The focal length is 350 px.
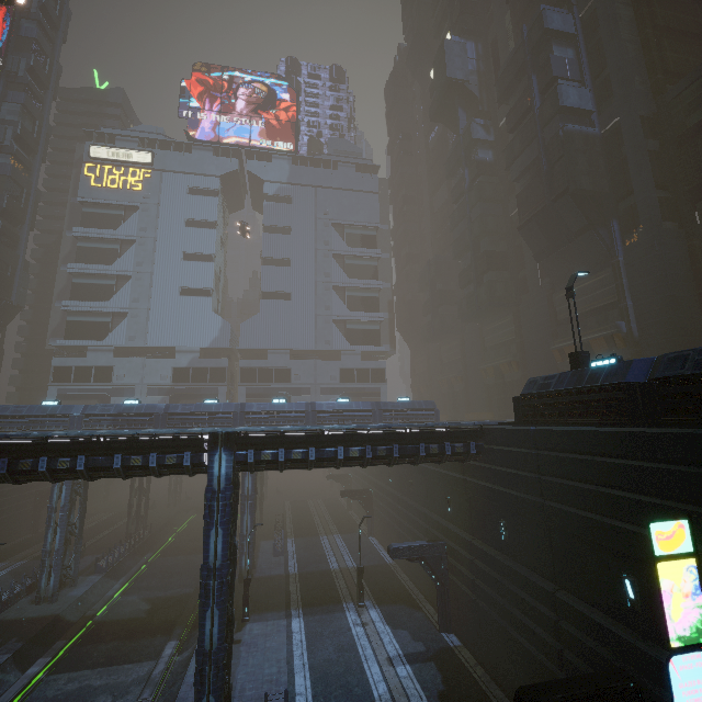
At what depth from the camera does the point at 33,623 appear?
22.6 m

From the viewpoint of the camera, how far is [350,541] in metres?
36.8

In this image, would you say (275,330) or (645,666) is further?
(275,330)

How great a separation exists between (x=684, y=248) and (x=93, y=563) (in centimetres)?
5461

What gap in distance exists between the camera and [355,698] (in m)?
15.9

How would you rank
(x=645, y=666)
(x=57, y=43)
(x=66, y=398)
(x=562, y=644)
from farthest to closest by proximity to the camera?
(x=57, y=43), (x=66, y=398), (x=562, y=644), (x=645, y=666)

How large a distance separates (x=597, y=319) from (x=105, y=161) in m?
72.6

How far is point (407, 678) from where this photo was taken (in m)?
17.1

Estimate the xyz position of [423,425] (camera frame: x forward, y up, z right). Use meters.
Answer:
(16.62, -3.51, 3.45)

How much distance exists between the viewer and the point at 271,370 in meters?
56.2

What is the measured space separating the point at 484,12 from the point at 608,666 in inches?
2568

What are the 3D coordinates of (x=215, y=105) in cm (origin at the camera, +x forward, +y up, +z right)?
(6319, 4413, -2439)

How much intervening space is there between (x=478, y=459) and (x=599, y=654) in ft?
26.9

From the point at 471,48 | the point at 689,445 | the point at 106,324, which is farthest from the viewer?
the point at 106,324

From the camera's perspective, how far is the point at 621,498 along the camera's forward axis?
10.6 meters

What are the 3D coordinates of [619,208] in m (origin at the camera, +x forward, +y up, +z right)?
(27.22, 11.02, 20.80)

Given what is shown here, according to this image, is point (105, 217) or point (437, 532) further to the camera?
point (105, 217)

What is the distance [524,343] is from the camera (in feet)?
122

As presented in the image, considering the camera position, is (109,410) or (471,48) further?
(471,48)

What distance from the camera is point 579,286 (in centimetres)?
2989

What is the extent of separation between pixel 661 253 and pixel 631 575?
23167mm

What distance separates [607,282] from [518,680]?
86.5 feet

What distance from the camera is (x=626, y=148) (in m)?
26.6
